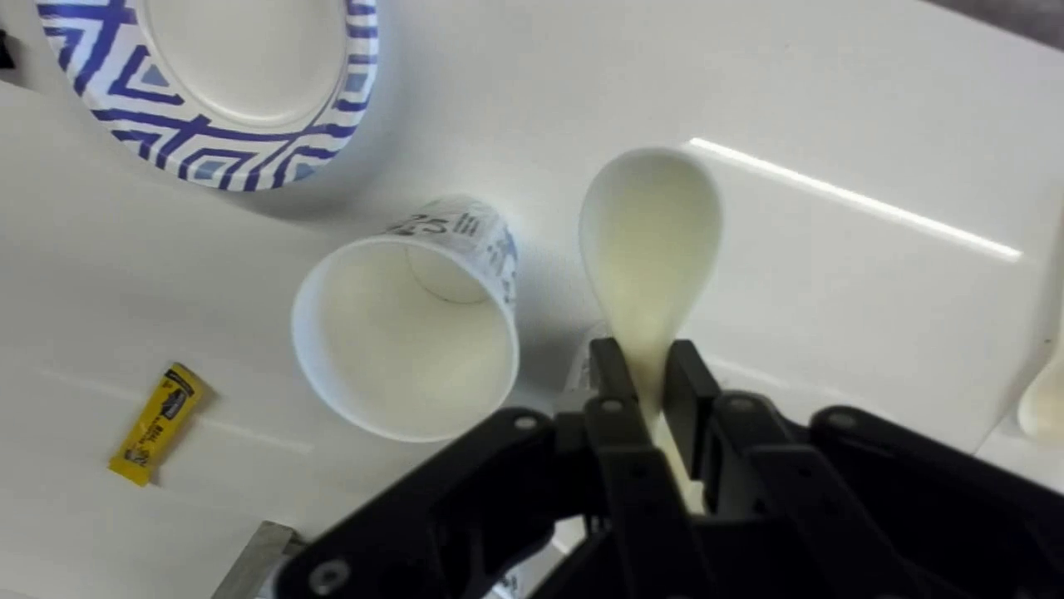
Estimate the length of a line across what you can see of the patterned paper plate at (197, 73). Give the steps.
Physical span ≈ 13.4 cm
Edge pixels: (78, 95), (369, 95)
Apparent span = 369 - 78 = 291 px
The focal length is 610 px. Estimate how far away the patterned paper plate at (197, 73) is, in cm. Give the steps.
Distance from the camera = focal length * physical span / apparent span = 610 * 13.4 / 291 = 28.1 cm
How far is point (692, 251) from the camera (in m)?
0.170
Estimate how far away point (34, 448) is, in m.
0.426
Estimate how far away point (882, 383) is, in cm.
34.7
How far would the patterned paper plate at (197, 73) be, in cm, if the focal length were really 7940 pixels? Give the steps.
Distance from the camera = focal length * physical span / apparent span = 7940 * 13.4 / 291 = 365.6 cm
